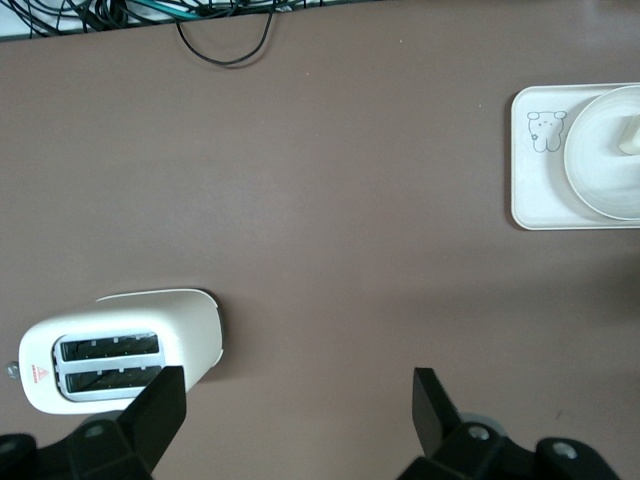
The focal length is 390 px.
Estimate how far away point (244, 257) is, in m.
0.638
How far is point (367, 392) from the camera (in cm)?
63.9
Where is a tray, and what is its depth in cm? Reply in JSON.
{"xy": [535, 191], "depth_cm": 60.5}
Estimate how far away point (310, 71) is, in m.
0.619
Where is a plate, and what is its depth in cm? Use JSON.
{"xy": [600, 170], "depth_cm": 59.8}
